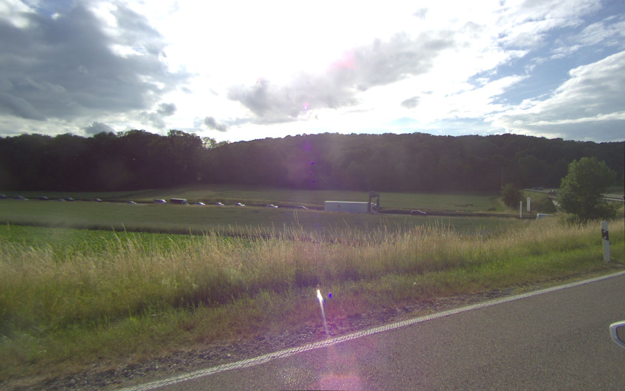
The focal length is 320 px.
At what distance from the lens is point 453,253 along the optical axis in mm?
8002

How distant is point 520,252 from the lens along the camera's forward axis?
30.4ft

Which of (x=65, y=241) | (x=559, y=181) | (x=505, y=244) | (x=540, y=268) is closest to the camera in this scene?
(x=540, y=268)

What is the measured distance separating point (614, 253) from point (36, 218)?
2001 inches

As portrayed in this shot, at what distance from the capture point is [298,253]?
6.07 meters

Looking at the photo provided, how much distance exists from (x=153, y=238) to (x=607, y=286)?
2639 centimetres

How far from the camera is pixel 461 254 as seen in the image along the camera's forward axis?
7.93m

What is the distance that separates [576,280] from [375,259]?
3789 millimetres

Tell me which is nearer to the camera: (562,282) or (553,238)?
(562,282)

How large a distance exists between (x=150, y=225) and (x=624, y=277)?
119ft

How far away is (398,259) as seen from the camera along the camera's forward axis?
7.15 meters

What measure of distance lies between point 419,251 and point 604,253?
5.59 meters

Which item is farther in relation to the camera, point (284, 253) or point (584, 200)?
point (584, 200)

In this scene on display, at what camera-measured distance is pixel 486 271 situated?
6.42m

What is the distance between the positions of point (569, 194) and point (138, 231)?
159 ft

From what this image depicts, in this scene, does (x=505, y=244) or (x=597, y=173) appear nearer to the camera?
(x=505, y=244)

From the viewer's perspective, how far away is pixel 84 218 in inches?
1491

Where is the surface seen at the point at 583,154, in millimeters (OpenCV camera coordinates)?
(31035, -4843, 37071)

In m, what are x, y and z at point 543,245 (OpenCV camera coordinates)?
(7.36, 1.48, 10.33)

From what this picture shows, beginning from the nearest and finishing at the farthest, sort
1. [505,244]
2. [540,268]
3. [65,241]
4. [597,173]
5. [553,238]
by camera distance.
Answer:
[540,268] → [505,244] → [553,238] → [65,241] → [597,173]

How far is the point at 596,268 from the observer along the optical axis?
7412 mm

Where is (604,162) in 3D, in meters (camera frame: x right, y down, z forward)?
(33.14, -3.91, 36.69)

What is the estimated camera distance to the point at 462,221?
6469cm
